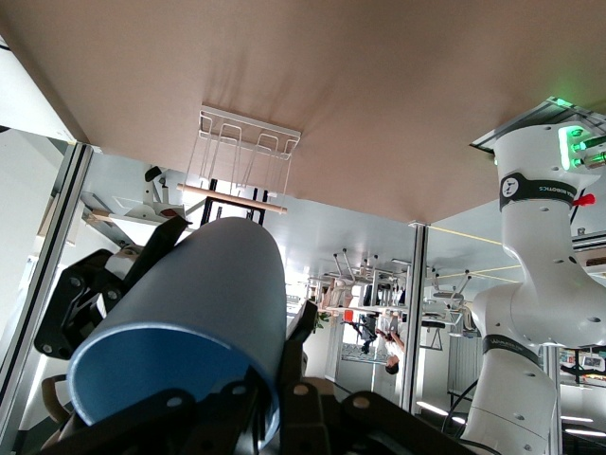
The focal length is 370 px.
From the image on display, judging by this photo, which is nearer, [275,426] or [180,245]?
[275,426]

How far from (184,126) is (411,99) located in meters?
0.54

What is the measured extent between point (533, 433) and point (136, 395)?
1.959ft

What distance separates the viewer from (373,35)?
53.9 cm

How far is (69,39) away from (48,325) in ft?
1.96

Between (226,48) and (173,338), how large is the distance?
0.56 metres

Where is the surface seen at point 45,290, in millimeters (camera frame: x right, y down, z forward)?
(-708, 168, 991)

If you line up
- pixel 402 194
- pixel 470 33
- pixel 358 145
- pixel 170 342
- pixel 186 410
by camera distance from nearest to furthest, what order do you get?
pixel 186 410, pixel 170 342, pixel 470 33, pixel 358 145, pixel 402 194

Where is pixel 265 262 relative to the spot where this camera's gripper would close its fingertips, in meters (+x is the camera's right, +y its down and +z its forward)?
(-0.008, -0.044, 0.007)

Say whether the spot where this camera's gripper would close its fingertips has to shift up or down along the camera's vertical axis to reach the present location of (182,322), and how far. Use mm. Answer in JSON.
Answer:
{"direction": "up", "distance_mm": 30}

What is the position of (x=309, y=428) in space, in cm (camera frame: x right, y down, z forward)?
(0.1, 5.1, 9.2)

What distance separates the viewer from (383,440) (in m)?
0.10

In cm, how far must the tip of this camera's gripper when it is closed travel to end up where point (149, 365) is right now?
6.4

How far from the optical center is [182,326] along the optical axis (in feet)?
0.37

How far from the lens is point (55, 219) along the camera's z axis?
1.02 m

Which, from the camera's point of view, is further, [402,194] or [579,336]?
[402,194]

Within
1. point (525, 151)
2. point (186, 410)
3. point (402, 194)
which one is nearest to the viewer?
point (186, 410)

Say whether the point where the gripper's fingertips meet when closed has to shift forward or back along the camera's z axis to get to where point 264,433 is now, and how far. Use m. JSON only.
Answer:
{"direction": "back", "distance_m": 0.030}

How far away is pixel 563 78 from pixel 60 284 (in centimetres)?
70.8

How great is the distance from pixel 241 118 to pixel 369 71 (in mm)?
322

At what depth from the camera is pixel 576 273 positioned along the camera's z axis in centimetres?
58.4

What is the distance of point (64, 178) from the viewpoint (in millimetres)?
1062

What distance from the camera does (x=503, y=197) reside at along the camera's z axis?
700 millimetres

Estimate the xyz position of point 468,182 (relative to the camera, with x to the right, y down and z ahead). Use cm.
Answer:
(43.1, -12.3, 96.5)

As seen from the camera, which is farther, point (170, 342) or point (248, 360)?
point (170, 342)

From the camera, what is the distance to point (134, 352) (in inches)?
6.60

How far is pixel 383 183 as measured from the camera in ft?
3.46
